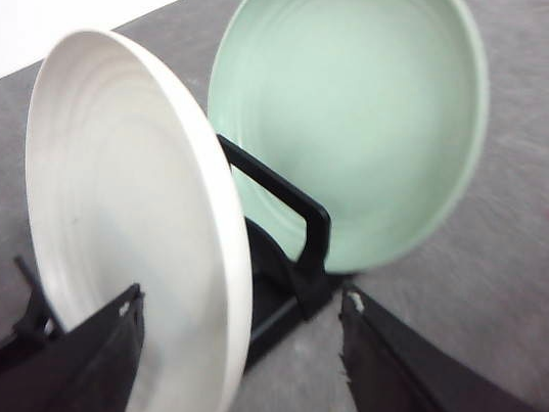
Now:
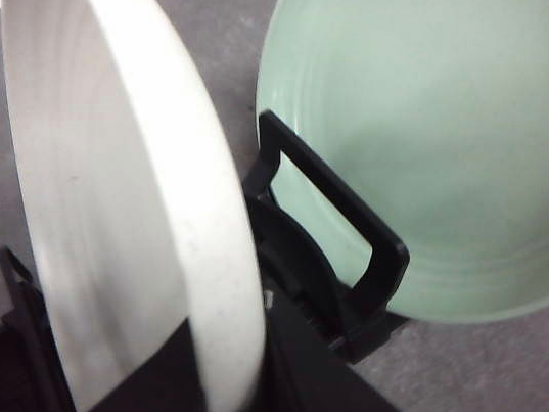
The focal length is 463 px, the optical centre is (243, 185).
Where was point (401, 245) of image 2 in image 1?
[324, 212]
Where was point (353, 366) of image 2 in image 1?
[308, 326]
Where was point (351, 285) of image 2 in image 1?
[296, 260]
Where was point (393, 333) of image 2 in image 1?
[336, 297]
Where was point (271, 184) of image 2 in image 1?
hidden
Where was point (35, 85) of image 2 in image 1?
[35, 127]
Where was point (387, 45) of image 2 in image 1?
[300, 78]
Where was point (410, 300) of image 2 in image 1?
[341, 261]
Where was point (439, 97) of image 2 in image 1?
[340, 109]
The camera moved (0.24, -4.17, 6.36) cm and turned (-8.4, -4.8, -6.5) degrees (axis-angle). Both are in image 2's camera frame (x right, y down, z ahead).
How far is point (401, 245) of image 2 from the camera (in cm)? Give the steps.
In image 1: (324, 212)
Lens distortion: small
With the camera's turn undone = (324, 212) rotated by (8.4, 4.8, 6.5) degrees = (365, 155)
Shift in y = 155 - 245 = -90 px
Pixels from centre = 155 - 185 = -30 px
Depth = (focal length · move down - pixels from centre · move ahead) / shift = (463 · (-4.17) - (-30) · 6.36) / (-90) = (-1930.71 - (-190.8)) / (-90) = -1739.91 / (-90) = 19.3 cm
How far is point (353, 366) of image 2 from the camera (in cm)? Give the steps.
In image 1: (308, 326)
Lens distortion: small
With the camera's turn undone = (308, 326) rotated by (8.4, 4.8, 6.5) degrees = (333, 264)
Shift in y = 264 - 366 = -102 px
Pixels from centre = 264 - 185 = 79 px
Depth = (focal length · move down - pixels from centre · move ahead) / shift = (463 · (-4.17) - 79 · 6.36) / (-102) = (-1930.71 - 502.44) / (-102) = -2433.15 / (-102) = 23.9 cm
